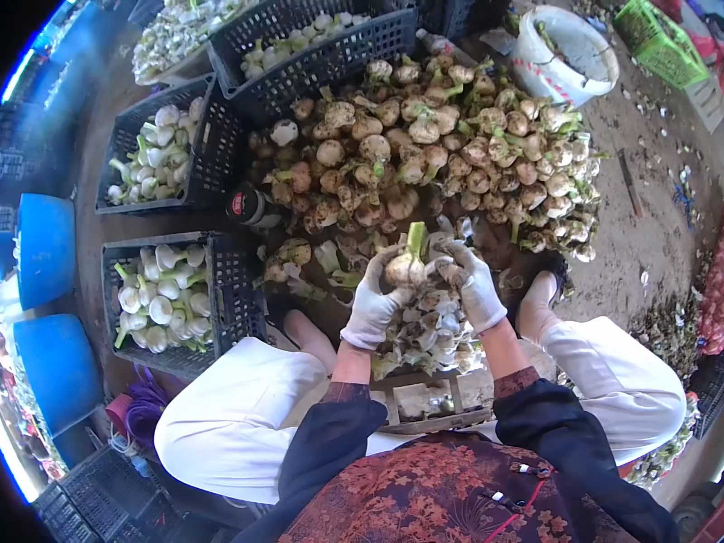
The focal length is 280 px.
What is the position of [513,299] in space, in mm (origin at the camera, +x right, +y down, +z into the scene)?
(360, 67, 598)

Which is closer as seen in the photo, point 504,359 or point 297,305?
point 504,359

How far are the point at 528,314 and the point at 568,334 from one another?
0.389ft

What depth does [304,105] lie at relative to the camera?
552mm

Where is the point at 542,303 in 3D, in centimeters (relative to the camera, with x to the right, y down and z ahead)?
(39.9, 7.0, 52.6)

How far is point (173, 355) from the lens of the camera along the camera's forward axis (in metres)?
0.575

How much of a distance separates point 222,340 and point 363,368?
297 millimetres

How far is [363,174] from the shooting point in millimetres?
511

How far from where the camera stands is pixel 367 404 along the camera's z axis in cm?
36.5

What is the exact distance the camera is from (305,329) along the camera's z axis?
1.966ft

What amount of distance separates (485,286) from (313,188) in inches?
16.16

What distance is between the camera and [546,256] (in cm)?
56.8

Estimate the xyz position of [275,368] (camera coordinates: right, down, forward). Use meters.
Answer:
(-0.163, 0.176, 0.480)

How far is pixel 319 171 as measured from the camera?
564 millimetres

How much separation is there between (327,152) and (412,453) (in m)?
0.526

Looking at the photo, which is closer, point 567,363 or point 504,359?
point 504,359

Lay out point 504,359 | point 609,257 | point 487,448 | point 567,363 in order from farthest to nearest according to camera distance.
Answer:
1. point 609,257
2. point 567,363
3. point 504,359
4. point 487,448

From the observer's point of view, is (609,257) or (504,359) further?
(609,257)

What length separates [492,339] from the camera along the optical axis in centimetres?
35.4

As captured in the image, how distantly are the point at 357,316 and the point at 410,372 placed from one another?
338 millimetres

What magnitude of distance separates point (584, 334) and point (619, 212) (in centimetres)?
48.7

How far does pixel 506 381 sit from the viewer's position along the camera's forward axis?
328mm

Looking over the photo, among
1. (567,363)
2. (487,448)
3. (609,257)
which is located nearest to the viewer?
(487,448)
